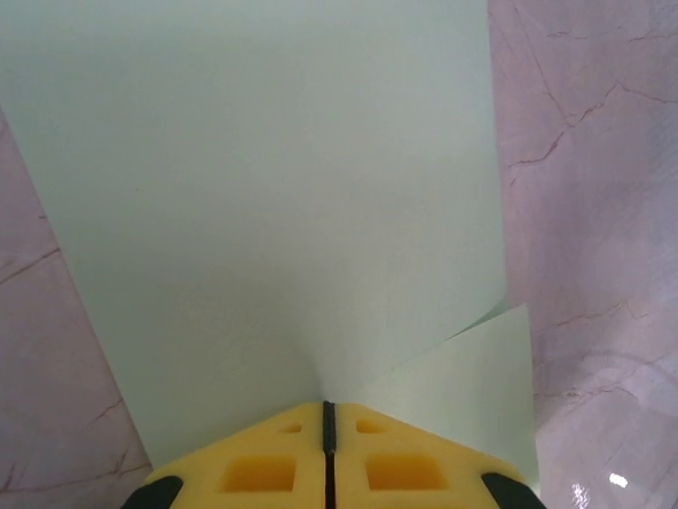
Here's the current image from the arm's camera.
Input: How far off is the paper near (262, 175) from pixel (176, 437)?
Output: 4.8cm or so.
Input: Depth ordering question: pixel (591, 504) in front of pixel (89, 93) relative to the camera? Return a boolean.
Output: False
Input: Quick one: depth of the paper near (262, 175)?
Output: About 8.0cm from the camera.
